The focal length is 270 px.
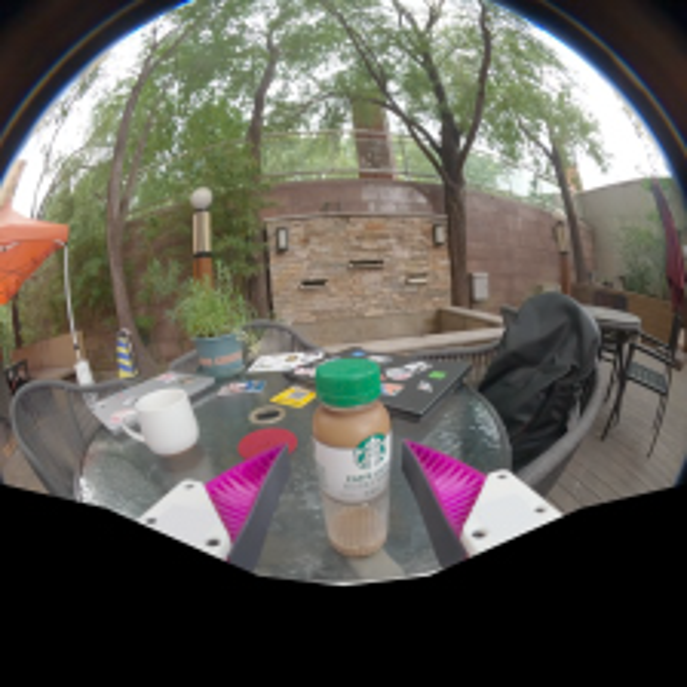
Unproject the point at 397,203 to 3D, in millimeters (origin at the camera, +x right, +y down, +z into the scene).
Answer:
(773, -1978, 3441)

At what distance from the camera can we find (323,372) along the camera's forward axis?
0.521 feet

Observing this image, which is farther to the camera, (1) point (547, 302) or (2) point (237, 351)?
(2) point (237, 351)

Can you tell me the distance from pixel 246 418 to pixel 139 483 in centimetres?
23.5

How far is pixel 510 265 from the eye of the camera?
392.1cm

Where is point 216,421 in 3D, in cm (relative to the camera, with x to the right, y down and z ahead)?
(-22.9, 14.4, 43.2)

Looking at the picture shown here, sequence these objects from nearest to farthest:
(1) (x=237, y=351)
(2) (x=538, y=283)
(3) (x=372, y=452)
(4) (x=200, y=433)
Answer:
(3) (x=372, y=452), (4) (x=200, y=433), (1) (x=237, y=351), (2) (x=538, y=283)

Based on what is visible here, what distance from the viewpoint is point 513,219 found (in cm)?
374.4

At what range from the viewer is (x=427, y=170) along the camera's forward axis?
337.8 cm

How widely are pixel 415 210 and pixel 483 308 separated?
191.2 centimetres

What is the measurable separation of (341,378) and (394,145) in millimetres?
4366

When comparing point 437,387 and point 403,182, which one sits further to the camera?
point 403,182

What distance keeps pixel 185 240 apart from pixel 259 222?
1030 mm

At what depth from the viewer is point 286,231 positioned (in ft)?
10.57

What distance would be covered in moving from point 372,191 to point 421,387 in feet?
12.00

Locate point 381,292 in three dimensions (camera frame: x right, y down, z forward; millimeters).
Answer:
(525, -667, 3594)

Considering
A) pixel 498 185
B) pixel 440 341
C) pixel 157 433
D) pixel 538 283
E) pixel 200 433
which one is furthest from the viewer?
pixel 538 283

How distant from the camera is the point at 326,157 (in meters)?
3.14

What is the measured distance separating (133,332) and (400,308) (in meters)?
3.61

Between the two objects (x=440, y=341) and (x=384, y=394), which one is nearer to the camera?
(x=384, y=394)

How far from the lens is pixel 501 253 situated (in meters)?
3.85

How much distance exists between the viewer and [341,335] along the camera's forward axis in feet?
11.88

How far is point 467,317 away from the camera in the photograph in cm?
296.8
